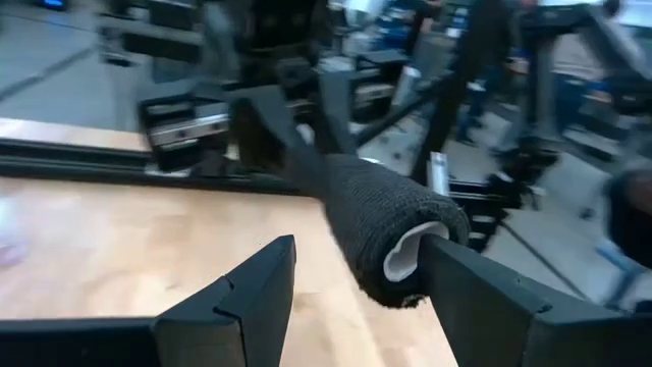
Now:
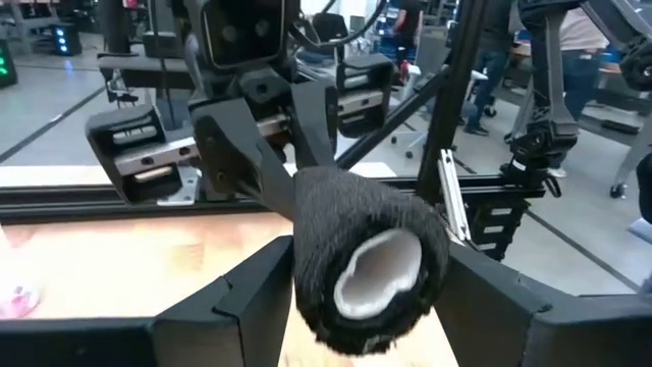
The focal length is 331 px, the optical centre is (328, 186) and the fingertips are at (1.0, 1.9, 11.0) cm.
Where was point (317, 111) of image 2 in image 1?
[340, 101]
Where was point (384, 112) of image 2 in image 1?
[389, 106]
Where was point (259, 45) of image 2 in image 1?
[284, 32]
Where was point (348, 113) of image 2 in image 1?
[359, 100]
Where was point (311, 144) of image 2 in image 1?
[335, 132]
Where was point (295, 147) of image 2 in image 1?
[316, 132]
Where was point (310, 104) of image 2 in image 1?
[334, 93]
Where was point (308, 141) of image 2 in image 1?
[332, 128]
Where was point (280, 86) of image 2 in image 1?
[309, 73]
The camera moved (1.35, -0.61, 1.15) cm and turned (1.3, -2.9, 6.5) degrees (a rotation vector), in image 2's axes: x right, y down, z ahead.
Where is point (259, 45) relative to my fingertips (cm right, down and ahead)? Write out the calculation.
In image 1: (284, 32)
Lens distortion: small
With the camera's turn undone = (284, 32) rotated by (-1.3, 2.9, -6.5) degrees = (285, 47)
Shift in x = 285 − 259 = 26 px
Pixels from centre = 285 − 328 = -43 px
Depth = (focal length × move right − pixels from centre × move ahead) / shift = (331 × 1.35 − (-43) × 1.15) / 26 = (446.85 − (-49.45)) / 26 = 496.3 / 26 = 19.1 cm
Right of the camera = (x − centre x) × depth / focal length = (259 − 328) × 19.1 / 331 = -4.0 cm
Down from the camera = (y − centre y) × depth / focal length = (45 − 186) × 19.1 / 331 = -8.1 cm
Offset = (right, down, depth) − fingertips = (-4.0, -8.1, 19.1) − (1.0, 1.9, 11.0) = (-5.0, -10.0, 8.1) cm
Between the fingers? no
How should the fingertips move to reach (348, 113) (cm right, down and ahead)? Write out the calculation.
In image 1: (359, 100)
Lens distortion: small
With the camera's turn undone = (359, 100) rotated by (-1.3, 2.9, -6.5) degrees = (366, 104)
Shift in x = 366 − 348 = 18 px
Pixels from centre = 366 − 328 = 38 px
Depth = (focal length × move right − pixels from centre × move ahead) / shift = (331 × 1.35 − 38 × 1.15) / 18 = (446.85 − 43.7) / 18 = 403.15 / 18 = 22.4 cm
Right of the camera = (x − centre x) × depth / focal length = (348 − 328) × 22.4 / 331 = 1.4 cm
Down from the camera = (y − centre y) × depth / focal length = (113 − 186) × 22.4 / 331 = -4.9 cm
Offset = (right, down, depth) − fingertips = (1.4, -4.9, 22.4) − (1.0, 1.9, 11.0) = (0.4, -6.8, 11.4) cm
Between the fingers? no
